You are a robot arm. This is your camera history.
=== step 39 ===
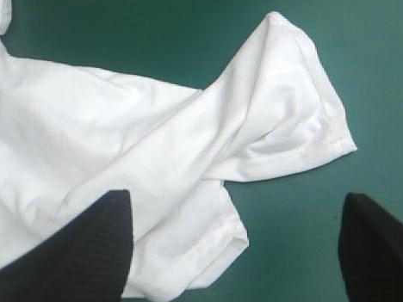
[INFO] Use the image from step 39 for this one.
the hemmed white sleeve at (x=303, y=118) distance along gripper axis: 9.3 inches
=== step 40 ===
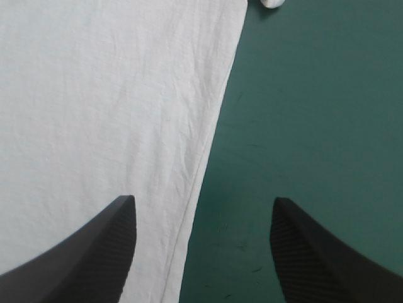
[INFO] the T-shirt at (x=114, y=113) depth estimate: 10.5 inches
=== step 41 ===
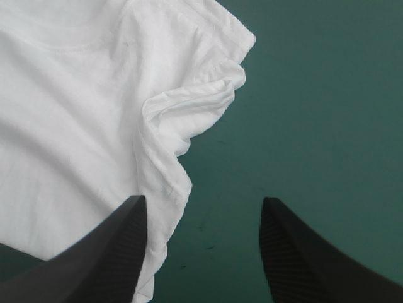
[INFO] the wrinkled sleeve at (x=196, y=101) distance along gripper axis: 6.2 inches
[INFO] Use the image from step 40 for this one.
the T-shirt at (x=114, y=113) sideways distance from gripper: Left 3.0 inches
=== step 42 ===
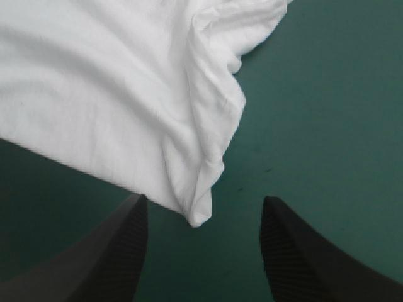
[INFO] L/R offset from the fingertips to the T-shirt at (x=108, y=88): Left 3.5 inches
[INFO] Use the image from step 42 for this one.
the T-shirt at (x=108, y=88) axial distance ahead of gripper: 7.3 inches
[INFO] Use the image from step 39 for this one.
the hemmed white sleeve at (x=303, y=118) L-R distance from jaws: Right 2.3 inches
